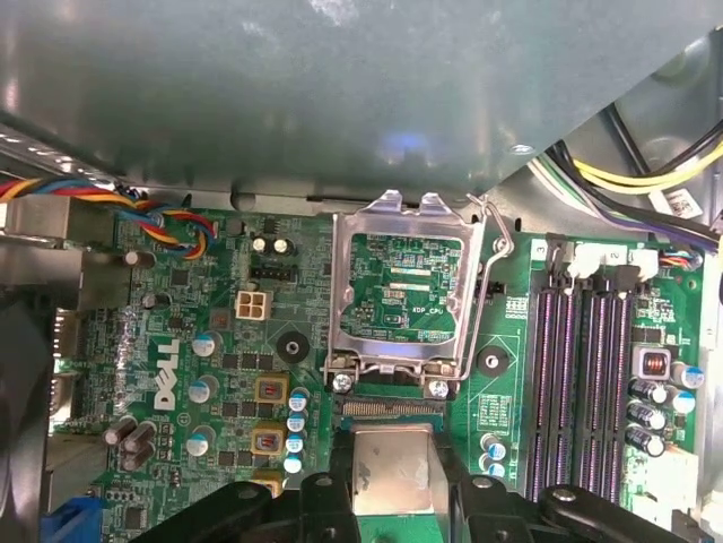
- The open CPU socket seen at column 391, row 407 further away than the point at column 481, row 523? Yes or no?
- yes
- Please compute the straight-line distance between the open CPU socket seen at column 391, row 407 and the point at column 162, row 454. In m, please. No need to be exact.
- I get 0.09 m.
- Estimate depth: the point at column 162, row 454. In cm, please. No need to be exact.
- Close to 16 cm.
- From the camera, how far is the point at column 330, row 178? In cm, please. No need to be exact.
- I'd say 14 cm.
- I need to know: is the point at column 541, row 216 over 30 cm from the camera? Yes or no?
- no
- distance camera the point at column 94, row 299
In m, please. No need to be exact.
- Maybe 0.15 m.
